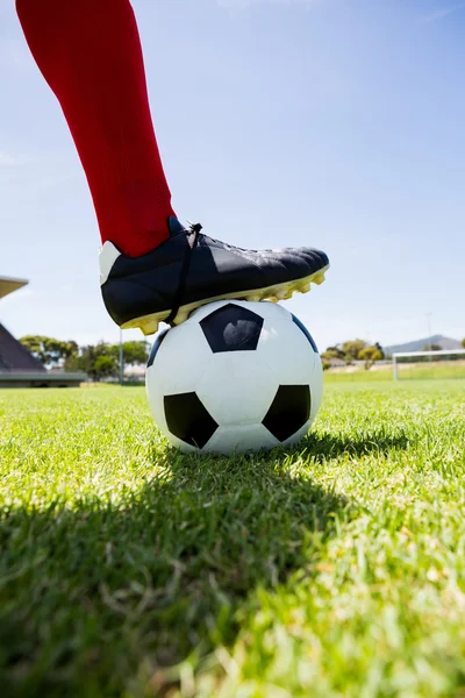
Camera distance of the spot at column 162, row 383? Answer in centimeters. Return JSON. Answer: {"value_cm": 81.4}
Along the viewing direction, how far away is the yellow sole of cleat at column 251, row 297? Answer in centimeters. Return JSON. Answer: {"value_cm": 83.3}
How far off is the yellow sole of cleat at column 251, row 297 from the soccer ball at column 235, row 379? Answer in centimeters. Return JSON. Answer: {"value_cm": 12.2}
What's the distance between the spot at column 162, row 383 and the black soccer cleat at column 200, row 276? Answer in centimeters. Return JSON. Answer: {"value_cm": 14.2}
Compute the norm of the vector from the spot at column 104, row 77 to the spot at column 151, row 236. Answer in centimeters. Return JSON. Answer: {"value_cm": 20.3}
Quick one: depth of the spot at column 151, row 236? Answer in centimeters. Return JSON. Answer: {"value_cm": 82.2}
